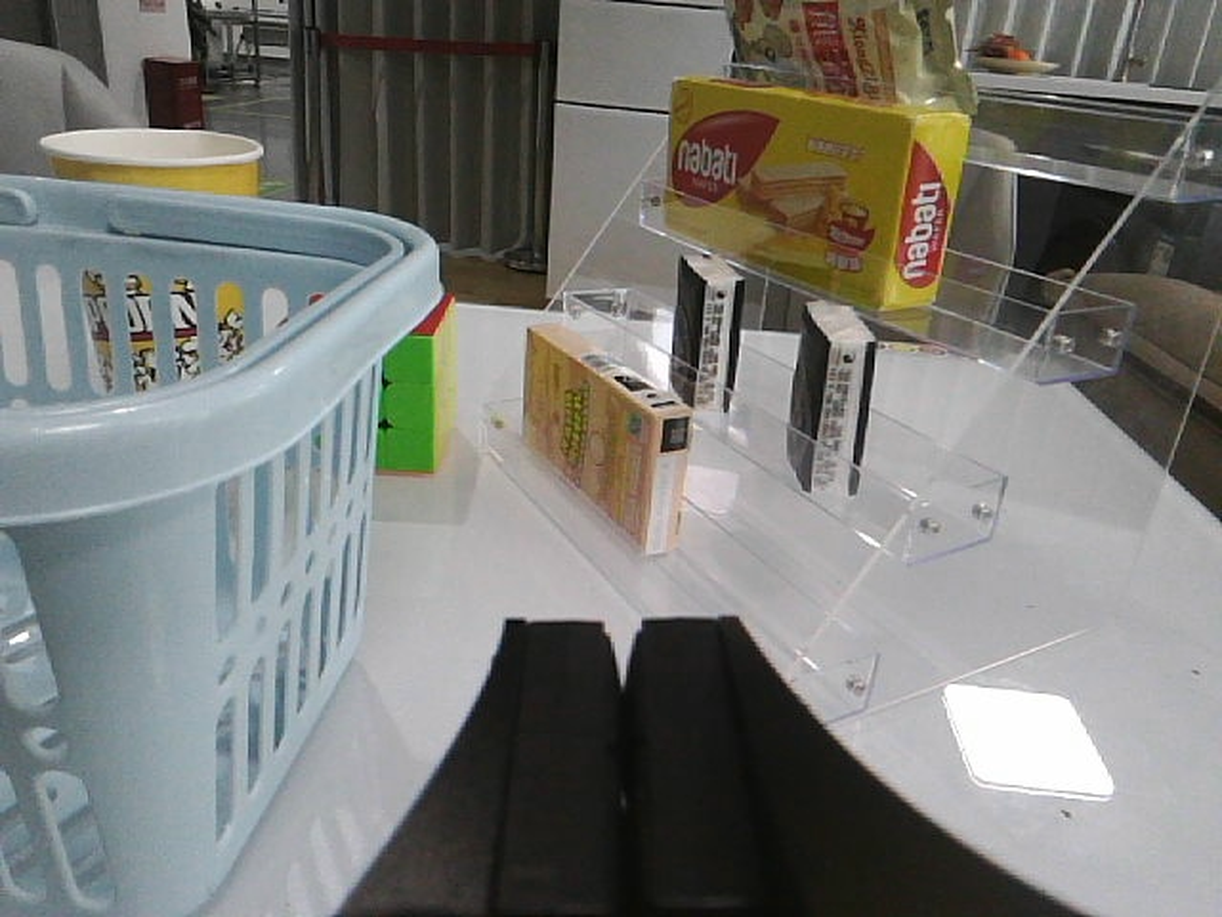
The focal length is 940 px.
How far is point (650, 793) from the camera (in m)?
0.083
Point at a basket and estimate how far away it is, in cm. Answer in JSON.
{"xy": [184, 520], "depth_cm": 21.3}
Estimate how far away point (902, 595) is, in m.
0.498
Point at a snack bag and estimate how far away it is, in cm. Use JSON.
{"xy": [888, 52], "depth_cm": 47.2}
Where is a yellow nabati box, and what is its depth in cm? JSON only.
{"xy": [829, 191], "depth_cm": 46.7}
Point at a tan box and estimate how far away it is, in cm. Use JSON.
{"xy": [613, 430], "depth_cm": 50.7}
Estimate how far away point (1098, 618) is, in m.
0.494
